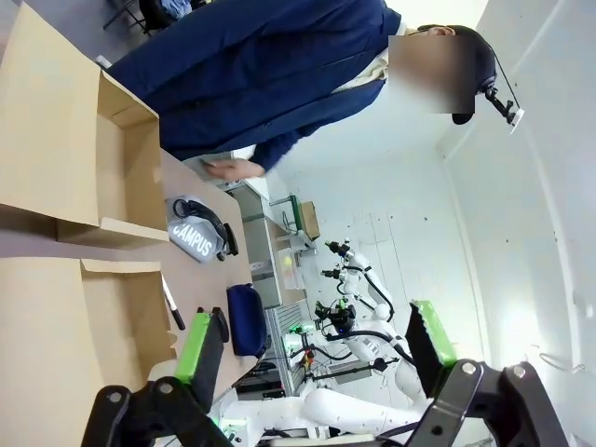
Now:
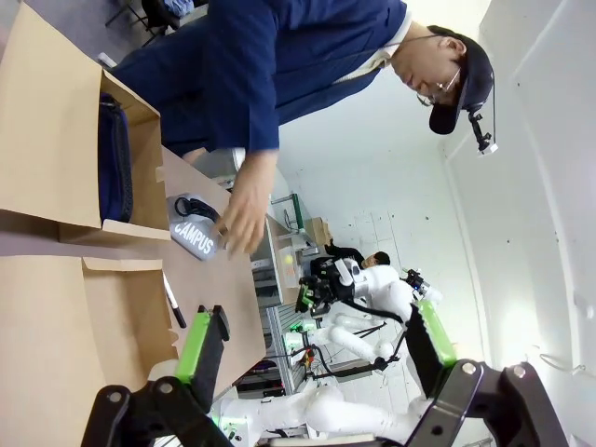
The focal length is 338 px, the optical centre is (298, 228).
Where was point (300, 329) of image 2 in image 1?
[299, 330]
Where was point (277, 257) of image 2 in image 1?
[276, 259]
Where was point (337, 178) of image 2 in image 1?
[335, 179]
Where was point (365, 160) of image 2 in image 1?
[363, 161]
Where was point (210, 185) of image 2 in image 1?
[209, 187]
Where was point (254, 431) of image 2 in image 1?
[254, 433]
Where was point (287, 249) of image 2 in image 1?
[286, 250]
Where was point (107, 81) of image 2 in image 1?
[106, 82]
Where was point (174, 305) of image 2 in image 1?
[173, 307]
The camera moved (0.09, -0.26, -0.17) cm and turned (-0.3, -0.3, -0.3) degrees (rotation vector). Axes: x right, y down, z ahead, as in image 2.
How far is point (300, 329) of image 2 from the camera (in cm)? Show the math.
Same point in image 1: (299, 330)
Lens distortion: small
Corrected for the turn = (299, 330) rotated by (0.3, 0.3, 0.3) degrees = (300, 328)
Disparity in y = 328 − 329 = -1 px, too small to triangulate
Depth by eye ≈ 206.8 cm
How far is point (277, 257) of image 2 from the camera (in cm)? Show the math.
Same point in image 1: (276, 259)
Lens distortion: small
Corrected for the turn = (276, 259) rotated by (0.3, 0.3, 0.3) degrees = (278, 257)
Disparity in x = 278 − 277 = 1 px, too small to triangulate
Depth by eye ≈ 202.2 cm
